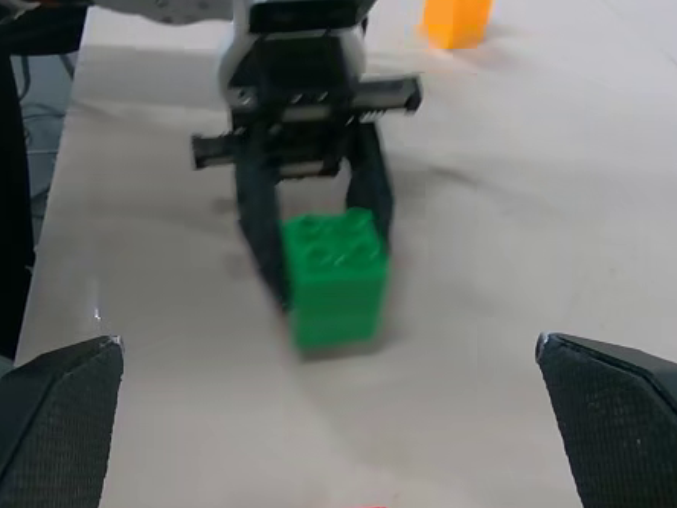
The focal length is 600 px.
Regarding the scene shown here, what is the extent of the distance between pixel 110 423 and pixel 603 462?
72mm

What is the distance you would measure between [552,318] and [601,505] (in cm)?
16.9

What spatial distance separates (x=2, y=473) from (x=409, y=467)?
0.160m

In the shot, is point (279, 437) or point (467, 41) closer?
point (279, 437)

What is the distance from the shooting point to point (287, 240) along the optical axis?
0.685 feet

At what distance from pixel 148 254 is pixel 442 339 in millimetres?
130

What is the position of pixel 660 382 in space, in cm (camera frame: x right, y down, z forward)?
(3.9, 1.6, 7.7)

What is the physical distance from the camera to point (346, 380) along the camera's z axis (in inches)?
8.65

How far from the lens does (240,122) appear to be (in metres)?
0.243

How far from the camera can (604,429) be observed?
8.5cm

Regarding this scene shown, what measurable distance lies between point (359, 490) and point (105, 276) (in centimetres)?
13.8

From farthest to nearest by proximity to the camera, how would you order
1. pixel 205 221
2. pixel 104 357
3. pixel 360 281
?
pixel 205 221 > pixel 360 281 > pixel 104 357

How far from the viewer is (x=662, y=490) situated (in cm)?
7.3

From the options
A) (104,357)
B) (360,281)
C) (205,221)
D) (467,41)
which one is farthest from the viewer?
(467,41)

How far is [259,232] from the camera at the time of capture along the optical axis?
21.7 cm

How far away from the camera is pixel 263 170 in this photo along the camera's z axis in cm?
23.3

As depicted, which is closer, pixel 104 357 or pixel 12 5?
pixel 104 357

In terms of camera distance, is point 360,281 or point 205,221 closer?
point 360,281

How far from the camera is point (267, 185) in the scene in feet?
0.744

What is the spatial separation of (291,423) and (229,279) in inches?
2.80

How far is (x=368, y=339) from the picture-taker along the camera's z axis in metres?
0.233

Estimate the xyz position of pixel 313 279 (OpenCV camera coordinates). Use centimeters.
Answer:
(-0.8, 0.9, 19.6)

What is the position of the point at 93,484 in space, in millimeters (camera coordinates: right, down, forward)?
(-34, 32, 80)
